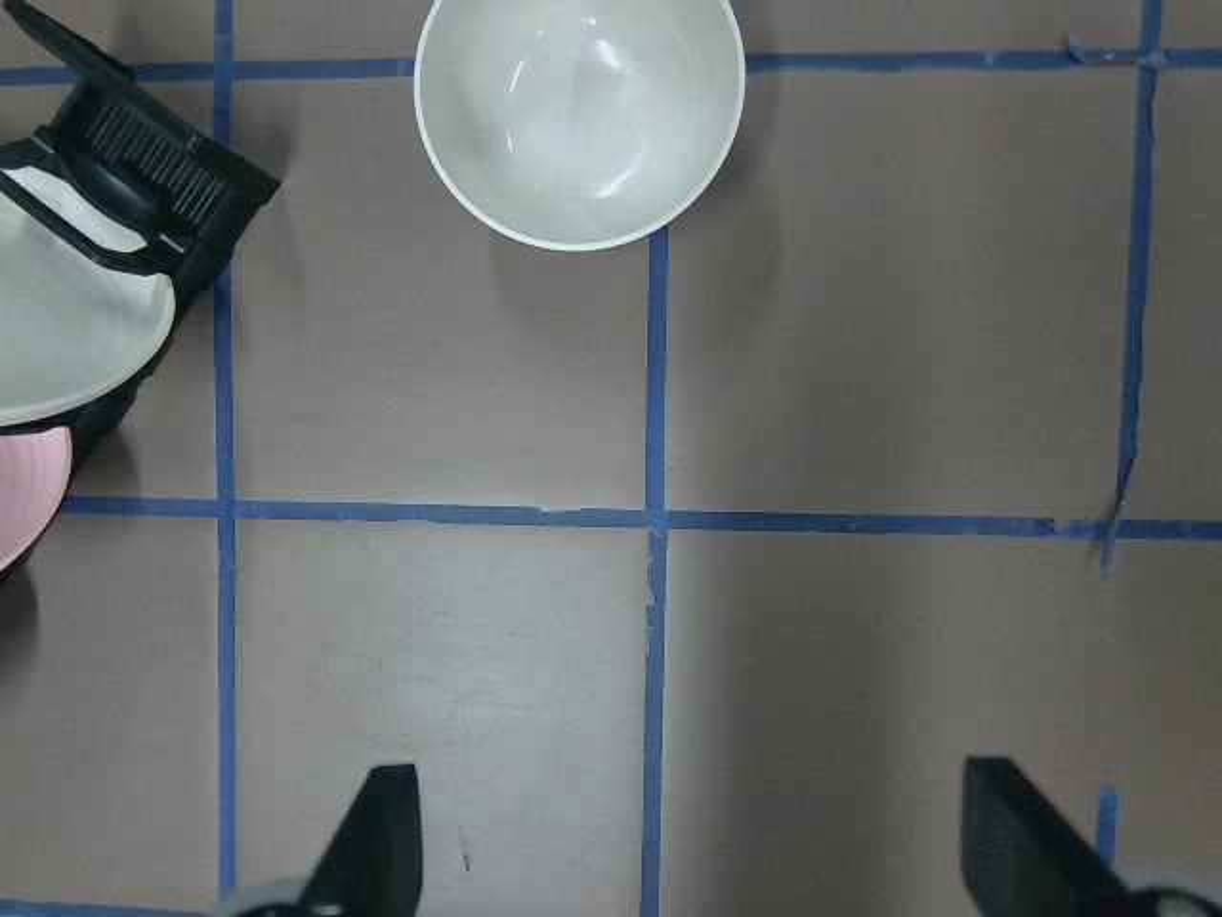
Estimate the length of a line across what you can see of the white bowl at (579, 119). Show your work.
Actual size: about 14.3 cm
Opposite edges: (419, 125), (737, 125)
Apparent size = 737 - 419 = 318 px
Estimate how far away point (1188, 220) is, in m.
0.444
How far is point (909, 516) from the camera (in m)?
0.463
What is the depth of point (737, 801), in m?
0.480
